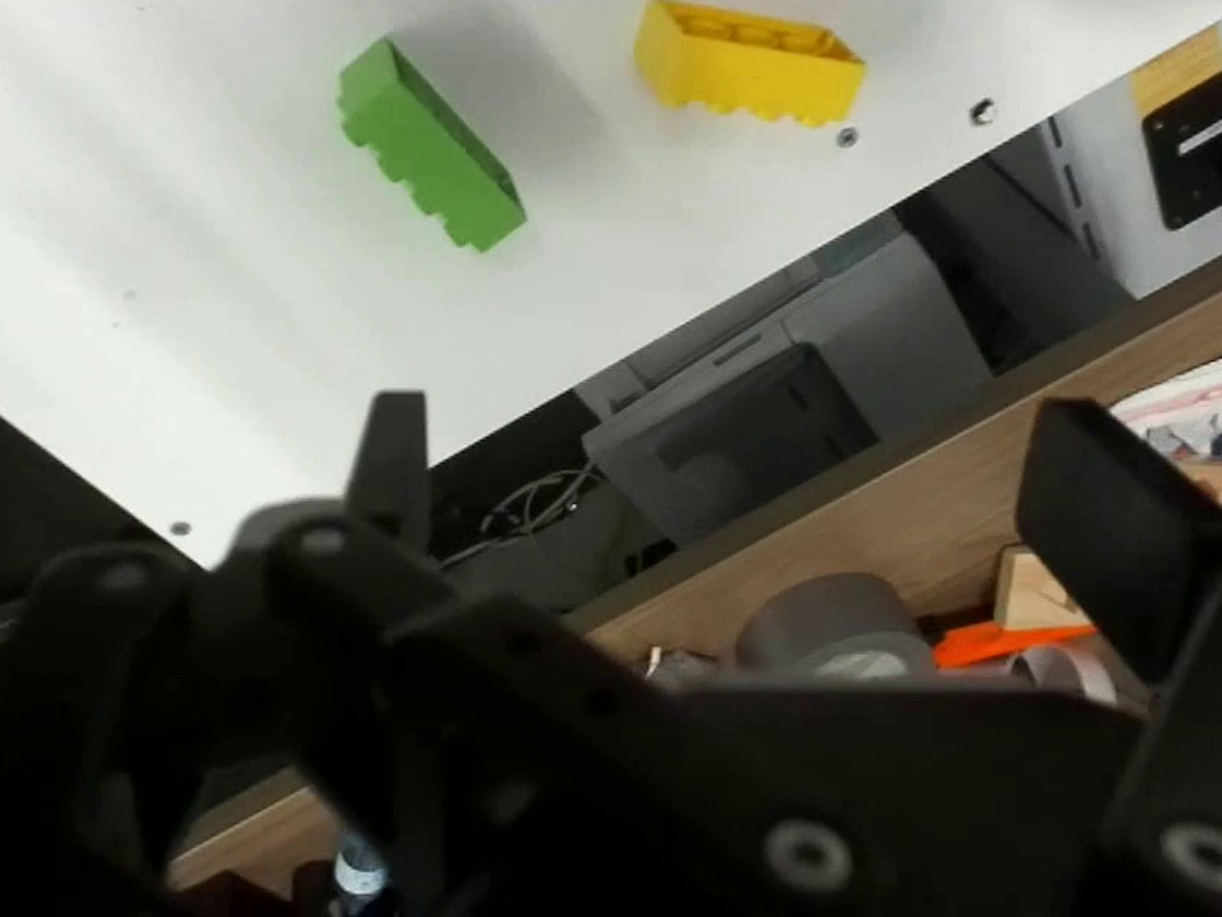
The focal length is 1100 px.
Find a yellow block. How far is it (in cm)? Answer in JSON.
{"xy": [748, 66], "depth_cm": 32.7}
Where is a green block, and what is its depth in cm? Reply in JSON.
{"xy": [431, 153], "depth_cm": 32.4}
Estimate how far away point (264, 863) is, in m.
0.768
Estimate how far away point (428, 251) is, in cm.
38.4
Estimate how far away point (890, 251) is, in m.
1.140
